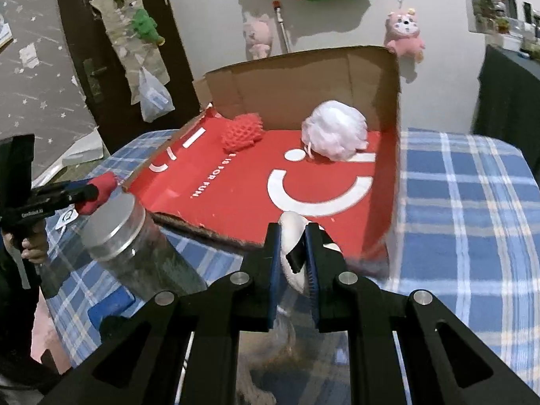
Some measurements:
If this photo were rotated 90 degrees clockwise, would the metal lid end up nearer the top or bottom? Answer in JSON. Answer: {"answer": "top"}
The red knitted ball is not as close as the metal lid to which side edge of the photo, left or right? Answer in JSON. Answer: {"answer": "left"}
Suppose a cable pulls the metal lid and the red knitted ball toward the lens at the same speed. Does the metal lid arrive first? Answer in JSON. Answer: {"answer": "yes"}
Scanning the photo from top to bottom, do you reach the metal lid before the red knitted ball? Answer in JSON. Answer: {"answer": "no"}
